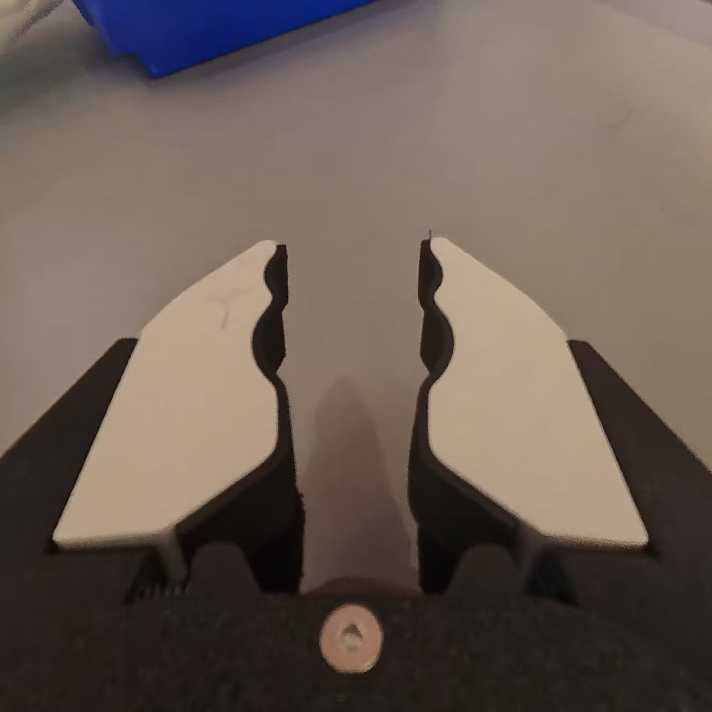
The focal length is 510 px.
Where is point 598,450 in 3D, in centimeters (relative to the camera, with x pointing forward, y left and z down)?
(7.5, -3.5, 1.2)

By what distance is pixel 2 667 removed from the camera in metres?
0.06

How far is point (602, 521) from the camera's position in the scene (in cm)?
6.7

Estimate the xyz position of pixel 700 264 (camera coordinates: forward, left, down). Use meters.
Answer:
(0.220, -0.152, -0.043)

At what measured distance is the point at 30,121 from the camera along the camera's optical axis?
326 mm

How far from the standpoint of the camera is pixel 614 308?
0.21 m

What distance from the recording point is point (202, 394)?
83 millimetres

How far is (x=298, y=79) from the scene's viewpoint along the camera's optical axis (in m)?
0.33

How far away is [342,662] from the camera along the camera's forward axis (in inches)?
2.22

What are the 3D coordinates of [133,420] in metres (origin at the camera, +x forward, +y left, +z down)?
(0.079, 0.033, 0.008)

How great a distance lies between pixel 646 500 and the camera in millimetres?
69

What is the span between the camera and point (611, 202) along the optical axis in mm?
243
